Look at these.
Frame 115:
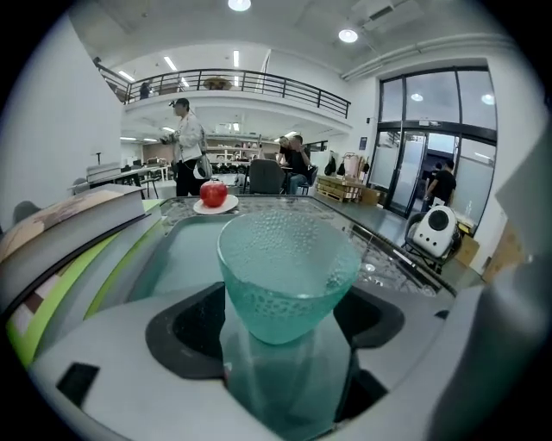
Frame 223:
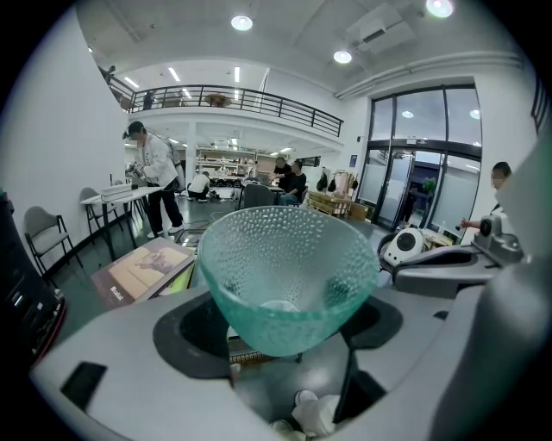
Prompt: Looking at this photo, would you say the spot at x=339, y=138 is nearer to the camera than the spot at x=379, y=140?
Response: No.

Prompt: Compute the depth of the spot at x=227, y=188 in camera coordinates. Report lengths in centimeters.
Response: 382 centimeters from the camera.

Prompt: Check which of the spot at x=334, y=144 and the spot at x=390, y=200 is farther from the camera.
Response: The spot at x=334, y=144 is more distant.

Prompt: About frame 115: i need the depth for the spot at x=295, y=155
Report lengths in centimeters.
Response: The spot at x=295, y=155 sits about 209 centimeters away.

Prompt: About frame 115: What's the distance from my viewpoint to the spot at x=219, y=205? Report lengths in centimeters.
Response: Around 35 centimeters.

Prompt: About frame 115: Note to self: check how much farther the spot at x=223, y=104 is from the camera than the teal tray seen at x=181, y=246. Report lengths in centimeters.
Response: I'd say 249 centimeters.

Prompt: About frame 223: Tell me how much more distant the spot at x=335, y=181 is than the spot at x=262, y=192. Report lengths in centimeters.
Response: It's 287 centimeters farther away.

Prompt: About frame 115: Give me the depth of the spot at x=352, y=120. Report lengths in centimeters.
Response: I'd estimate 362 centimeters.

